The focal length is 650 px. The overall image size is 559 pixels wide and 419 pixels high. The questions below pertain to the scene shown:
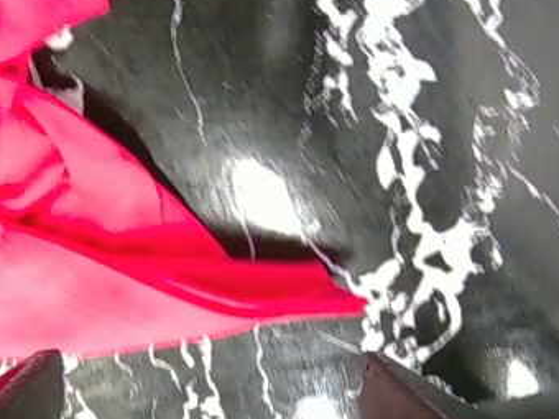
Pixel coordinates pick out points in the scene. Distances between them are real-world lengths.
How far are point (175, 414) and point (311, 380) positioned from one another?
2.92 inches

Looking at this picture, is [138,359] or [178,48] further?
[138,359]

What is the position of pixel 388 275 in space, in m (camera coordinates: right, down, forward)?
(0.051, 0.032, 0.311)

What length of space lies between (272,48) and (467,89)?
0.084 m

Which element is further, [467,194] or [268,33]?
[467,194]

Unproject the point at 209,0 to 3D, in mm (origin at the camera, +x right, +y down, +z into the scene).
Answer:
(-28, -81, 260)

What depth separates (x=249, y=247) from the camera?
0.298 meters

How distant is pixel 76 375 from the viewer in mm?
313

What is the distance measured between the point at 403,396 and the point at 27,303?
19.2cm

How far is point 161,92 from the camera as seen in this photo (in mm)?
270

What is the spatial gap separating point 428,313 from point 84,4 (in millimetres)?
208

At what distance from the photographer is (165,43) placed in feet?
0.864

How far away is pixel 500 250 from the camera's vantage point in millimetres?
313

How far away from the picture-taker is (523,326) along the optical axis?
1.080 ft

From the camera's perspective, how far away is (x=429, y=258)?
0.310 metres

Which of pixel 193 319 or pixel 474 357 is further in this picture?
pixel 474 357

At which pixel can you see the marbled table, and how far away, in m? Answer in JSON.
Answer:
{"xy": [505, 132], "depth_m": 0.292}

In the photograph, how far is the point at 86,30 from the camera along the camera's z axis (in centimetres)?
25.8
